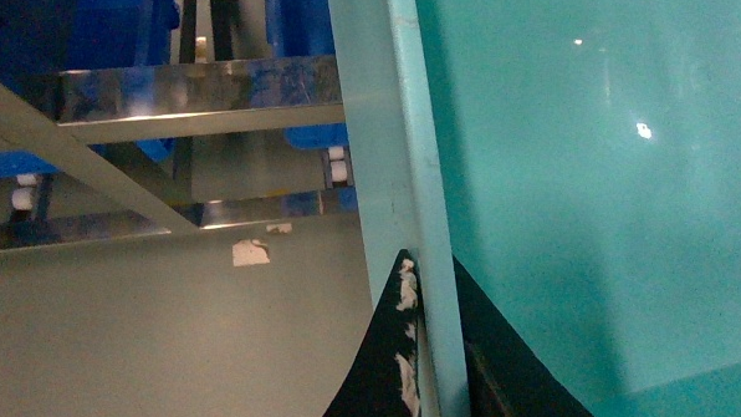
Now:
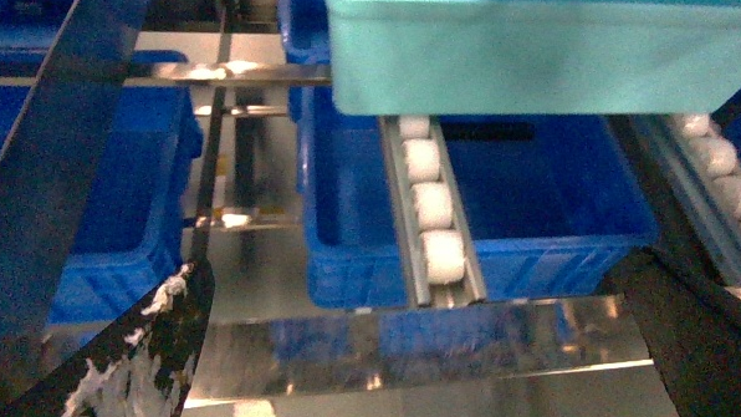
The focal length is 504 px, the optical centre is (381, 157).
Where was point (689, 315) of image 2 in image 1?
on the gripper
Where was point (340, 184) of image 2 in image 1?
[309, 46]
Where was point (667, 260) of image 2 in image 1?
on the gripper
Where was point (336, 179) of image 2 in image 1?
[305, 41]
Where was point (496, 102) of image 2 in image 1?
out of view
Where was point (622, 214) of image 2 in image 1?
hidden
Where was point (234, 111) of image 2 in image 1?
out of view
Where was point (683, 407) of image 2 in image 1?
on the gripper
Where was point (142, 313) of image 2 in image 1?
on the gripper
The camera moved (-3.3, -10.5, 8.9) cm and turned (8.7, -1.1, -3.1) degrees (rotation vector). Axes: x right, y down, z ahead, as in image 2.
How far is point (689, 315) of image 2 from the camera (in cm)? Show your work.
Match in image 1: it moves with the camera, so can't triangulate
Depth ≈ 8.4 cm
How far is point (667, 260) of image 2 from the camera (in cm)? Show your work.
Match in image 1: it moves with the camera, so can't triangulate
Depth ≈ 9.3 cm
